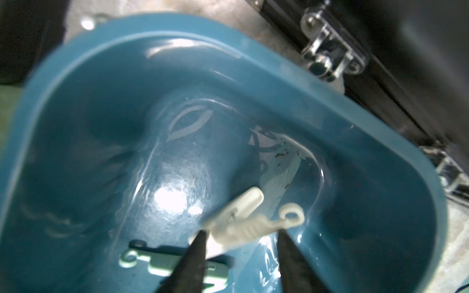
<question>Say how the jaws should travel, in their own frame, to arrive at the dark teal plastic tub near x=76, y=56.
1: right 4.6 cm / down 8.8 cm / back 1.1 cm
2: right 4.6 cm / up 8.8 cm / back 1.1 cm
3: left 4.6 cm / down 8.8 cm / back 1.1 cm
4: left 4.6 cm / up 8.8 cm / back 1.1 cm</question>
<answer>4</answer>
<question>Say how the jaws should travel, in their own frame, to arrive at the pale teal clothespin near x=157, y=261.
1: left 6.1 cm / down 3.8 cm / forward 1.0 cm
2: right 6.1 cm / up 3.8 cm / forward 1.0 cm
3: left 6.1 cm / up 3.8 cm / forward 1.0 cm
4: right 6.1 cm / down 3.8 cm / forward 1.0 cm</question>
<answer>1</answer>
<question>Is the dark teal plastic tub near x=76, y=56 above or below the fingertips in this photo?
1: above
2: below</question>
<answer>1</answer>
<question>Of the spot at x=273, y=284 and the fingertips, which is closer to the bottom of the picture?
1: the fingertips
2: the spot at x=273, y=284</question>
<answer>2</answer>
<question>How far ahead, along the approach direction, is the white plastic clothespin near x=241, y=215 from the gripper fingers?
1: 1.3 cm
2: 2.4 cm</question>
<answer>2</answer>
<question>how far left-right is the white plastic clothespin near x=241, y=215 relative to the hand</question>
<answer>right 0.1 cm</answer>
